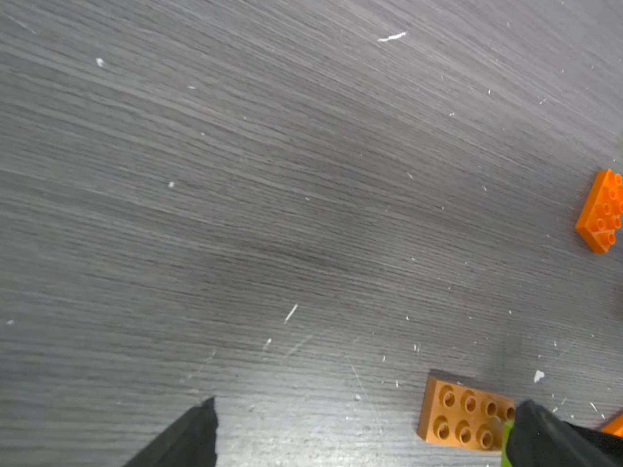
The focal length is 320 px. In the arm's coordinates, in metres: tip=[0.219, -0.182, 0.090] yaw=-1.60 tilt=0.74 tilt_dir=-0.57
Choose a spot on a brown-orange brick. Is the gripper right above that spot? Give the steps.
Brown-orange brick: pixel (465, 413)
Where the gripper would land: (294, 371)
Gap right in the image ≈ 0.102 m
Gap up in the image ≈ -0.029 m
Image right, in the arm's axes = (cos(yaw), sin(yaw)) = (cos(-1.60), sin(-1.60)) = (-0.029, -1.000)
Image up, in the arm's axes = (-sin(yaw), cos(yaw)) = (1.000, -0.029)
Move = gap right * image right + gap up * image up = 0.102 * (-0.029, -1.000) + (-0.029) * (1.000, -0.029) = (-0.032, -0.101) m
New position = tip + move = (0.219, -0.182) + (-0.032, -0.101) = (0.187, -0.283) m
Distance to move = sqrt((-0.032)^2 + (-0.101)^2) = 0.106 m
Lined up (within 0.02 m)? 0.106 >= 0.02, so no
